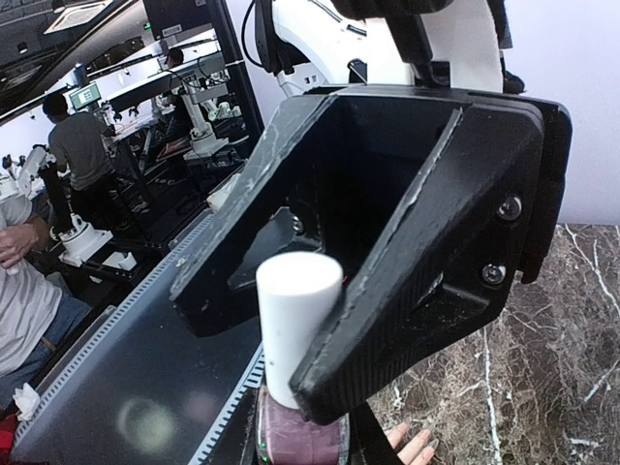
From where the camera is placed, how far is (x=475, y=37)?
0.08 metres

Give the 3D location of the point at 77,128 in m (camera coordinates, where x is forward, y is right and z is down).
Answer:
(2.107, -1.751, -0.823)

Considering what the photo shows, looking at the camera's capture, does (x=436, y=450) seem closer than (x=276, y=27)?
Yes

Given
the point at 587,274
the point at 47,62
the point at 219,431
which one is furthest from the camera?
the point at 47,62

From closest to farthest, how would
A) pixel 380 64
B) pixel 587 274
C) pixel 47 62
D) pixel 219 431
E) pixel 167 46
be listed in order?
pixel 380 64, pixel 219 431, pixel 587 274, pixel 167 46, pixel 47 62

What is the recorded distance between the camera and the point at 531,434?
0.836 feet

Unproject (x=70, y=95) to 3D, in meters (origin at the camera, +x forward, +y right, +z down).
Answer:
(2.505, -2.245, -1.344)

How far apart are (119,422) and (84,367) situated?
177mm

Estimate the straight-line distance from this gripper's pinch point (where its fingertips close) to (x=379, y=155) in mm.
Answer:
82

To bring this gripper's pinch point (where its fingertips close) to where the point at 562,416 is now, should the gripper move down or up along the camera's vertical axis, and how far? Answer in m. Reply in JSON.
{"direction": "down", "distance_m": 0.154}

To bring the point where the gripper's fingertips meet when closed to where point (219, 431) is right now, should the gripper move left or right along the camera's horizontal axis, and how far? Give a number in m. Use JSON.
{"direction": "left", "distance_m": 0.103}

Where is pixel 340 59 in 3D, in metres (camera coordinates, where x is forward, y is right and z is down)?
(0.242, 0.032, -0.140)

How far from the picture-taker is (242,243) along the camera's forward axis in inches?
3.23

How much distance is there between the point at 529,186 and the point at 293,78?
0.38 meters

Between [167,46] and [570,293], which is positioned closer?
[570,293]

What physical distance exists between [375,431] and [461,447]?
321 millimetres

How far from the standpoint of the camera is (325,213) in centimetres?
11.1

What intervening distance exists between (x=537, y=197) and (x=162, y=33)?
0.89m

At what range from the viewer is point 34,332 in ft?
2.17

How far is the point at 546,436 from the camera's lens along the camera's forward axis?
245 millimetres

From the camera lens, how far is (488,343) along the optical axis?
14.62 inches

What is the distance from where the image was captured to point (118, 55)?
171.58 inches

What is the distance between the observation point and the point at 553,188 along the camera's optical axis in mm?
77

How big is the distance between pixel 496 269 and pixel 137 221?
314.0cm

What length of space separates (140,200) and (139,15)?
358.4cm

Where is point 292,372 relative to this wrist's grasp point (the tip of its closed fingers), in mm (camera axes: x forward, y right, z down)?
(-34, -2, -25)
